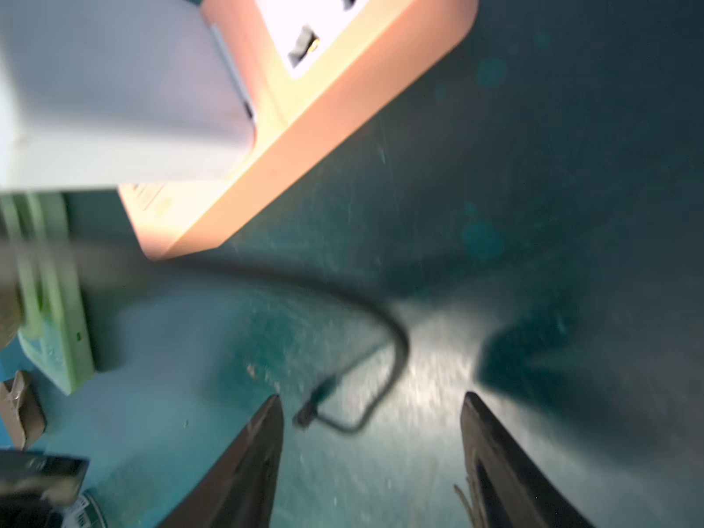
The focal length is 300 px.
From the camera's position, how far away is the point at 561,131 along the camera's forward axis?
7.6 cm

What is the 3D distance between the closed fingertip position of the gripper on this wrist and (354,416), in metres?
0.044

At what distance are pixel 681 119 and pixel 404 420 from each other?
12.2 cm

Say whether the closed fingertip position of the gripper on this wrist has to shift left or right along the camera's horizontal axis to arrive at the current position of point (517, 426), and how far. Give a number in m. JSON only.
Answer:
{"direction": "right", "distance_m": 0.051}

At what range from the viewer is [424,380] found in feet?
0.375

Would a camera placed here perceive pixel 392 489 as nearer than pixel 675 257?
No

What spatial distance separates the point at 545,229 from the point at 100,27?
0.383 ft

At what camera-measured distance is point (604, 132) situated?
0.072m

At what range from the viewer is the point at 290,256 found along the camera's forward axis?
0.137 meters

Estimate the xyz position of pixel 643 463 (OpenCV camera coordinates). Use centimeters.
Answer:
(8.3, 5.3, 8.4)

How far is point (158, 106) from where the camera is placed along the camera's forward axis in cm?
6.9

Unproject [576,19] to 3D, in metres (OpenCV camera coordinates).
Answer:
(0.057, -0.058, 0.069)

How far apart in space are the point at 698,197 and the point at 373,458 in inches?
5.47

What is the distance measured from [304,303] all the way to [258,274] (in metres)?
0.030

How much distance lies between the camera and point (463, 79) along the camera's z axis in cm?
8.6

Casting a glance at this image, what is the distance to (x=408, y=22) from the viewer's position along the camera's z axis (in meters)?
0.068

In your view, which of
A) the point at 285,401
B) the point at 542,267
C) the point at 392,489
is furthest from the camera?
the point at 285,401

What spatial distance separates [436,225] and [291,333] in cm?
8.8

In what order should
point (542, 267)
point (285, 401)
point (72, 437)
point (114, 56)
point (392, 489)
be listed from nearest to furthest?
point (114, 56) → point (542, 267) → point (392, 489) → point (285, 401) → point (72, 437)

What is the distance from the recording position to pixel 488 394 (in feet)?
0.337

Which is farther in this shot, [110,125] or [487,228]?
[487,228]

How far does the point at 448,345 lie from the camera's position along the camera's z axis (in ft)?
0.349

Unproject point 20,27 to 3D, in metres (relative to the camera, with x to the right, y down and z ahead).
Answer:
(-0.059, -0.039, 0.053)

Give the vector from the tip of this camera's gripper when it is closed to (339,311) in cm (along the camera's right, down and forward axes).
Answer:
(-1.0, -2.7, 3.2)

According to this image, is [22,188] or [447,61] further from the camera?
[447,61]

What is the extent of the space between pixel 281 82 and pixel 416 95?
4.3 centimetres

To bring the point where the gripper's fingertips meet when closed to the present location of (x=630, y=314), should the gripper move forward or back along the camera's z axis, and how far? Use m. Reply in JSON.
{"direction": "back", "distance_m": 0.020}
